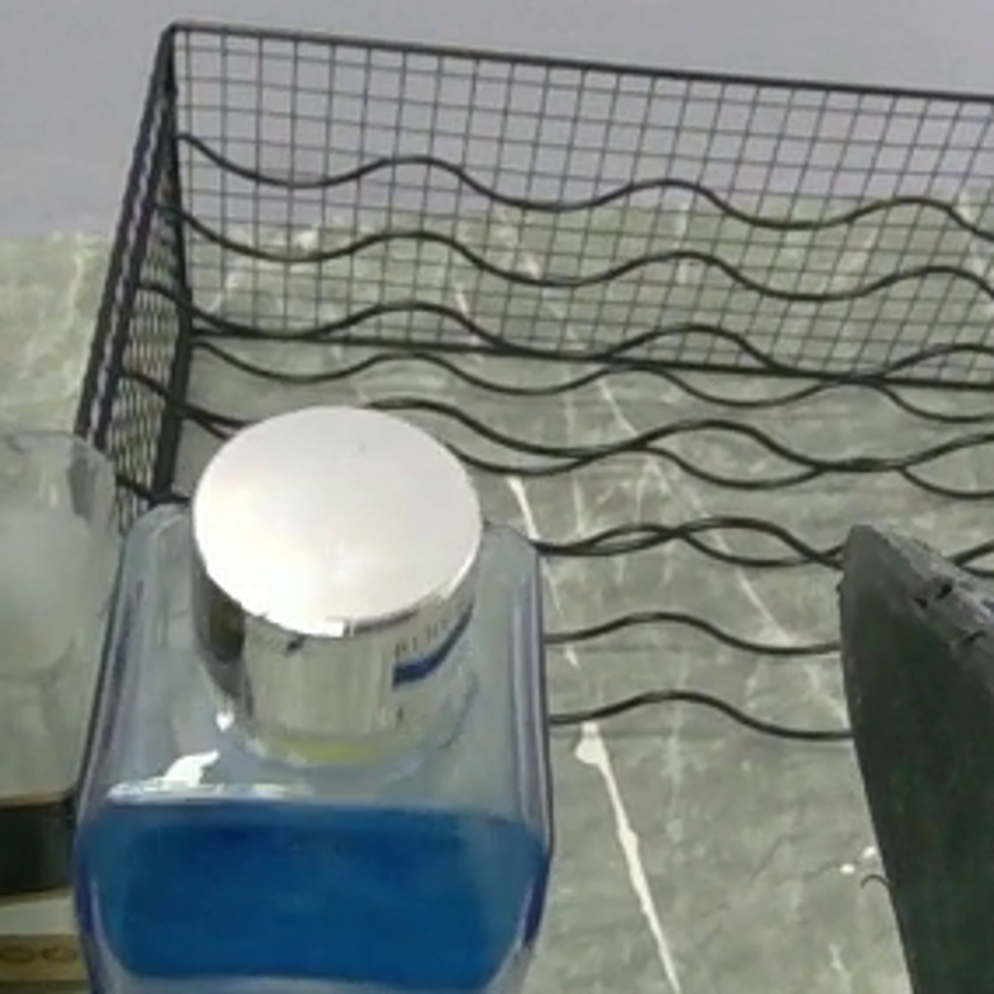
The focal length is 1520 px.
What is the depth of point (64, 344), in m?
0.623
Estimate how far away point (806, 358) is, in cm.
66.2
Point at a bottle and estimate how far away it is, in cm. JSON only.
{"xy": [316, 754], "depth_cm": 18.5}
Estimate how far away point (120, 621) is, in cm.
20.2
